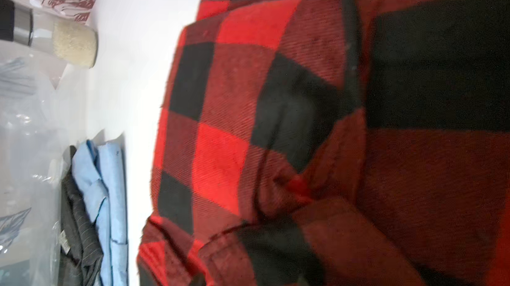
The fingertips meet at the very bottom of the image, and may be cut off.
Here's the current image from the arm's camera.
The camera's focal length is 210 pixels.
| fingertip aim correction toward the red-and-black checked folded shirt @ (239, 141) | Left by 0.004 meters and up by 0.054 meters |
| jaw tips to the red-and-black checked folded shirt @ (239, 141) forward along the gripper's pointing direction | 0.027 meters |
